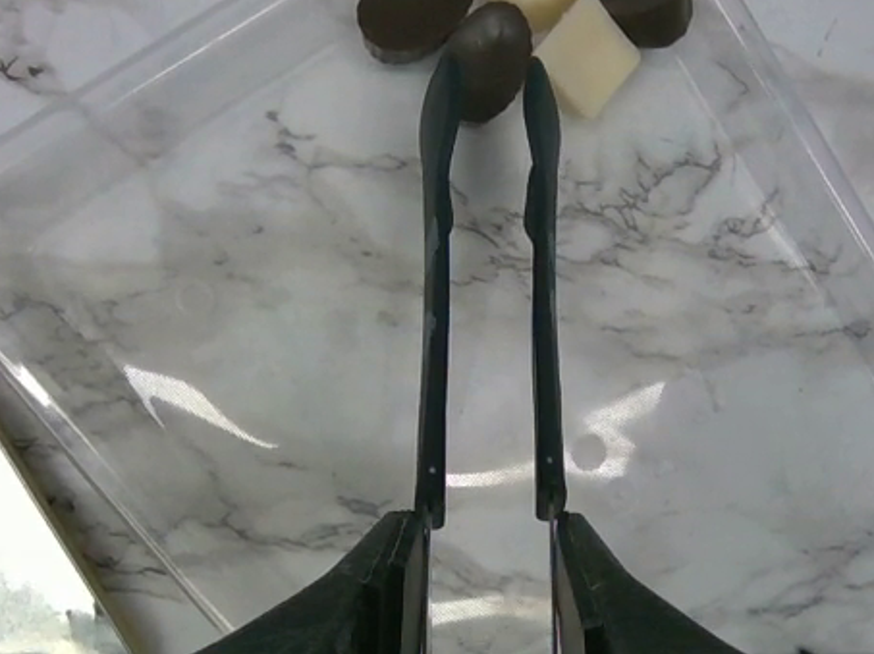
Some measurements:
### Left or right of the claw is the tray @ [182, 257]?
left

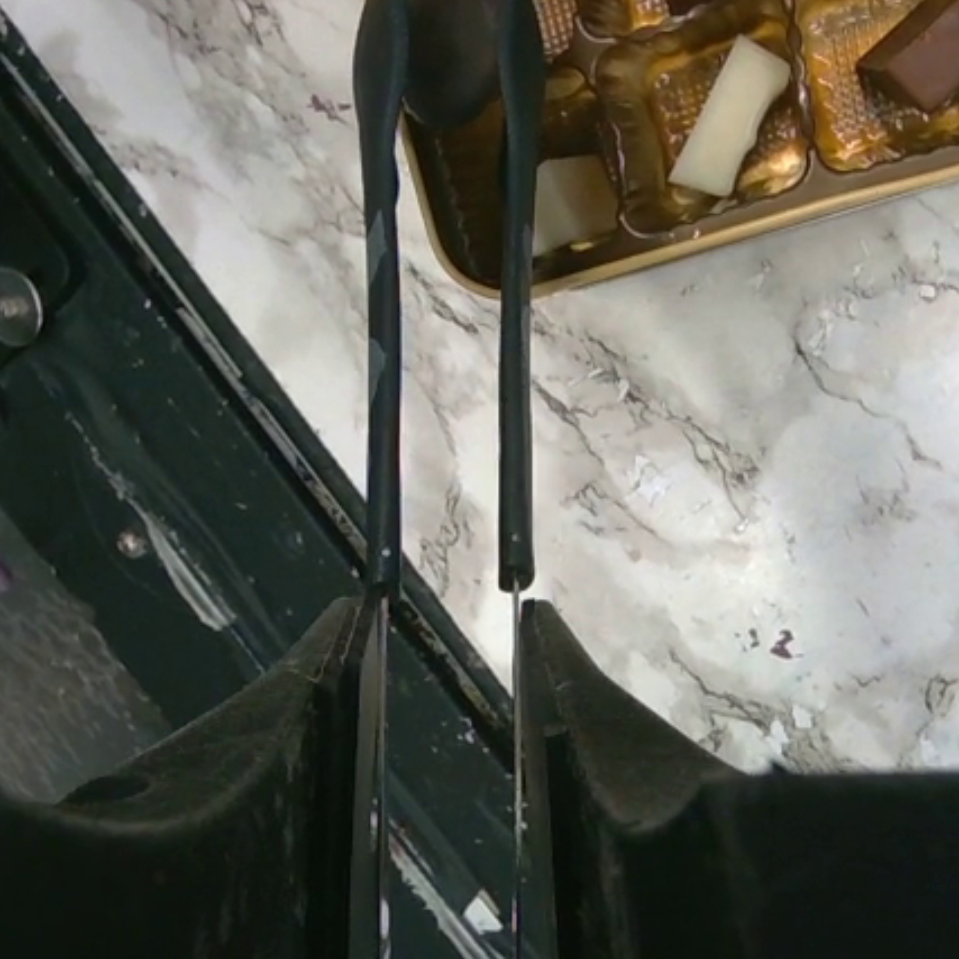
### Left or right of the claw is the gold tray @ [632, 68]?
right

